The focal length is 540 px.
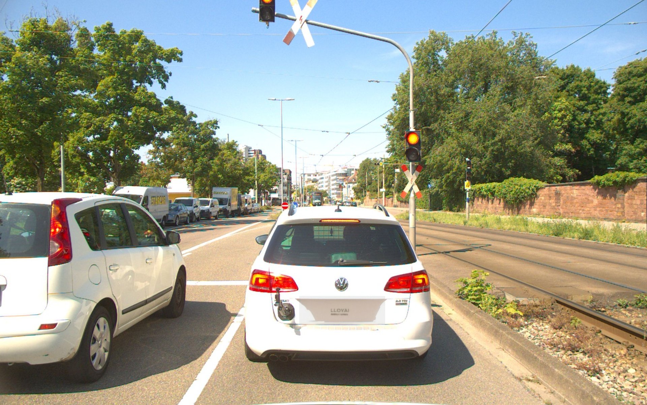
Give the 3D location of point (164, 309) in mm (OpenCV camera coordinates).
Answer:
(-2011, 1293, 6675)

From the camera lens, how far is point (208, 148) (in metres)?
55.0

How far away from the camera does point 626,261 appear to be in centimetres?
1187

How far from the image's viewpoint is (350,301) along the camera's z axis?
171 inches

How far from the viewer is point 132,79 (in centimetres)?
3358

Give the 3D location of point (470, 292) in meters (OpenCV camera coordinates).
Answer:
(2.01, 1.26, 7.76)

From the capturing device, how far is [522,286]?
342 inches

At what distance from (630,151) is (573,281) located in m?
80.7

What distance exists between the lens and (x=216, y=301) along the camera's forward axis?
326 inches

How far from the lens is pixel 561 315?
6.93 m

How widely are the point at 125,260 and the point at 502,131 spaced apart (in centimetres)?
4867

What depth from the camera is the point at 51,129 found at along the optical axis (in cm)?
2377

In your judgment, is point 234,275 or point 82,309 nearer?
point 82,309

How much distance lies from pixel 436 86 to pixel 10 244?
53773mm

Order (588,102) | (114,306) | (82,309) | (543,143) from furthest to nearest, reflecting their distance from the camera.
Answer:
(588,102) > (543,143) > (114,306) > (82,309)

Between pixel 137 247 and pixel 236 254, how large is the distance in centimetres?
1011

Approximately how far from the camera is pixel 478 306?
23.5ft

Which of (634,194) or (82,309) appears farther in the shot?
(634,194)

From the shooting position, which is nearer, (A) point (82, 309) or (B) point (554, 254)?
(A) point (82, 309)

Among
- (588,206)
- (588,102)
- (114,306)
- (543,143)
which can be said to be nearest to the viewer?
(114,306)

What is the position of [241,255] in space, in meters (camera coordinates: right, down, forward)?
(-2.46, 1.51, 15.27)

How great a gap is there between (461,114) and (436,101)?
5661mm

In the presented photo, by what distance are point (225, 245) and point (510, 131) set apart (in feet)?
125
